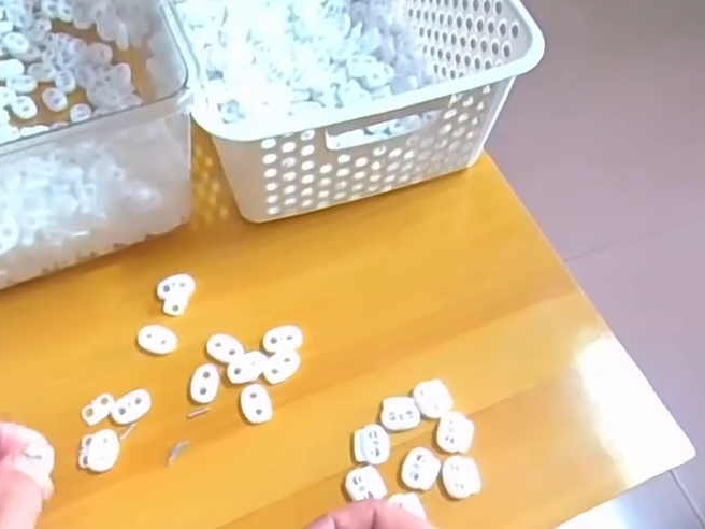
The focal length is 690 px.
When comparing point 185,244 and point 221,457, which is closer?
point 221,457

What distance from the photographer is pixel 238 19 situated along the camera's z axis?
53.3 centimetres

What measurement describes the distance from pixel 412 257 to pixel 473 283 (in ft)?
0.154

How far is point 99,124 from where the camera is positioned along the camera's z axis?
33.2cm

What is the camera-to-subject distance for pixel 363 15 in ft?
1.789

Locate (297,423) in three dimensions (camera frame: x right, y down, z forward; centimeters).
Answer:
(-3.2, 9.3, 40.3)

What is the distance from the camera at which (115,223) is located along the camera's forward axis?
41.3cm

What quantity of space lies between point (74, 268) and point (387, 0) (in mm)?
318

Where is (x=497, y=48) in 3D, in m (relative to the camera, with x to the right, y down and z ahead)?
(0.093, -0.139, 0.446)

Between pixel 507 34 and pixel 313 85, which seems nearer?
pixel 507 34

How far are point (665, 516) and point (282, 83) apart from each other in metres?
0.760

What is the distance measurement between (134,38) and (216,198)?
0.150 metres

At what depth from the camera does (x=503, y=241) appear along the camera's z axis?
486mm

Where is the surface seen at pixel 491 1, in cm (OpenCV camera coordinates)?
(8.8, -16.6, 43.8)

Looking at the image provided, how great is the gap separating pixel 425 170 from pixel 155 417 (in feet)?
0.763

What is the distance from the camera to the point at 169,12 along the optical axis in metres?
0.536

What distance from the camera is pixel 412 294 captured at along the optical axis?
0.495m

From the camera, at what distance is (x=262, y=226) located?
479 millimetres

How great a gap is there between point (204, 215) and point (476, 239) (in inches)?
7.58

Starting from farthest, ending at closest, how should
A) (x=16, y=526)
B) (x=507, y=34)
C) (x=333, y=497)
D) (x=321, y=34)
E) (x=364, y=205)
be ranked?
(x=321, y=34), (x=364, y=205), (x=507, y=34), (x=333, y=497), (x=16, y=526)

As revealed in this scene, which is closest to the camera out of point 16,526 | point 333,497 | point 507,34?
point 16,526

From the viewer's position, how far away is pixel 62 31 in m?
0.535

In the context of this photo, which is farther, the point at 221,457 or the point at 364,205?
the point at 364,205
